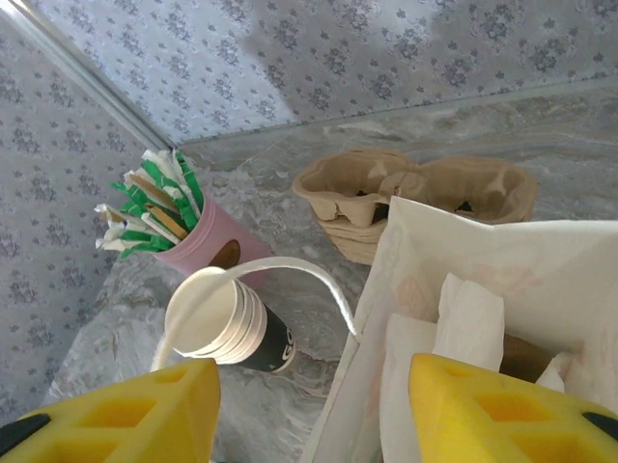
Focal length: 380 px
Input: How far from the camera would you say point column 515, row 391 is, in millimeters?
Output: From the lens, point column 515, row 391 is about 71 mm away.
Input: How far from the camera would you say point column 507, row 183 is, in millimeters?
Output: From the lens, point column 507, row 183 is about 338 mm away.
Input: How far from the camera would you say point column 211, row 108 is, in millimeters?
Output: From the lens, point column 211, row 108 is about 765 mm away.
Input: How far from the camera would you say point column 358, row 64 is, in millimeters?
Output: From the lens, point column 358, row 64 is about 593 mm away.
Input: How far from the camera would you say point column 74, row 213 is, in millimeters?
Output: From the lens, point column 74, row 213 is about 731 mm away.
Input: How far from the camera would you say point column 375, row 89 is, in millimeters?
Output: From the lens, point column 375, row 89 is about 626 mm away.
